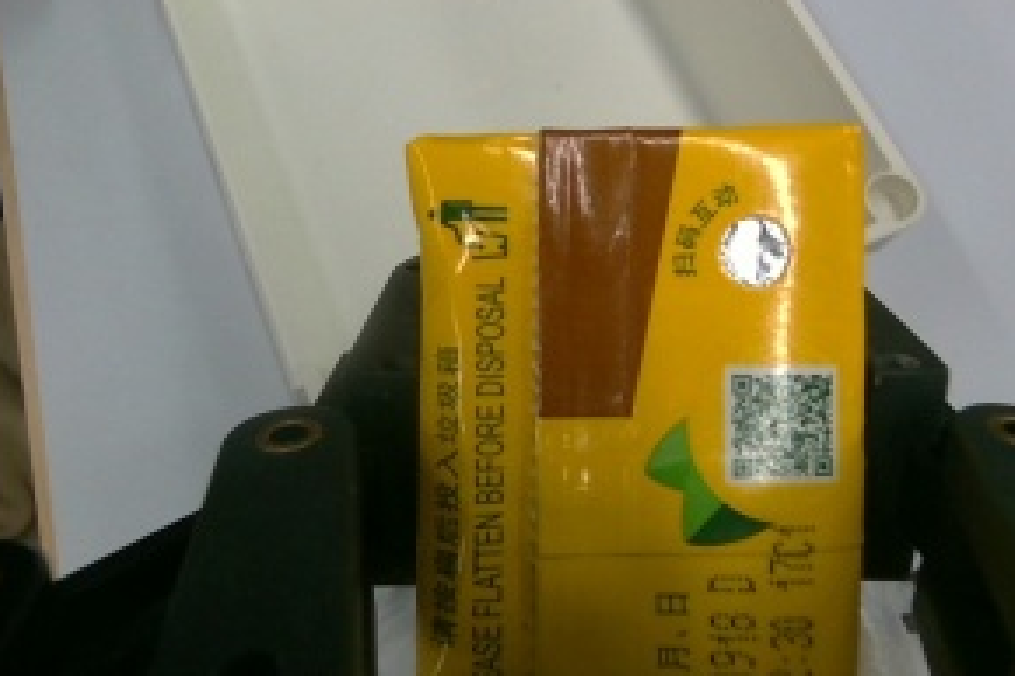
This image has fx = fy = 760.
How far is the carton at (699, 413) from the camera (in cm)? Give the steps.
Actual size ≈ 4.4 cm
Endpoints: (421, 413), (862, 413)
Size in pixels = 862 - 421 = 441 px
Depth = focal length × actual size / size in pixels = 760 × 4.4 / 441 = 7.6 cm
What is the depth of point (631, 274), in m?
0.075
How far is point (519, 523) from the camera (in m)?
0.077
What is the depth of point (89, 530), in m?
0.279
